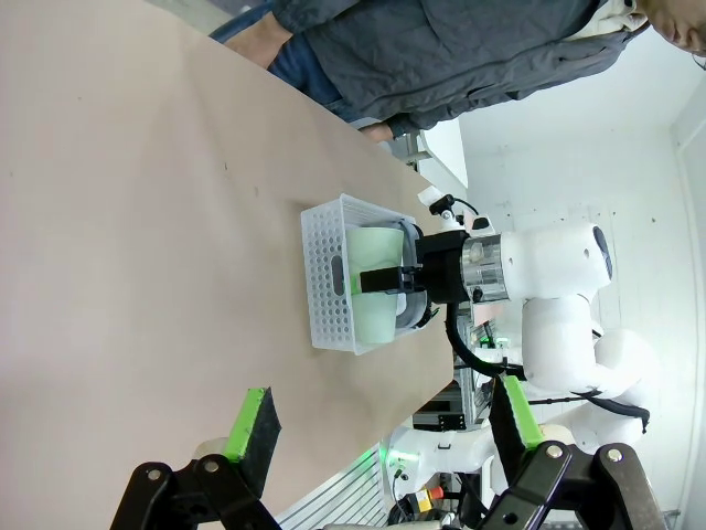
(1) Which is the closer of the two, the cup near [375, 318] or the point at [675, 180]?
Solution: the cup near [375, 318]
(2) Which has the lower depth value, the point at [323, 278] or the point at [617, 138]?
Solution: the point at [323, 278]
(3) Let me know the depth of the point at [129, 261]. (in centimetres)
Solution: 32 cm
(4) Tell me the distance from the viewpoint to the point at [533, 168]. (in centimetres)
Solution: 316 cm
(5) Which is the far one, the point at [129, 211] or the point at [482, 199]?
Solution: the point at [482, 199]
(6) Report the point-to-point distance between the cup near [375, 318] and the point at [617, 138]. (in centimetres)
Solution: 333 cm
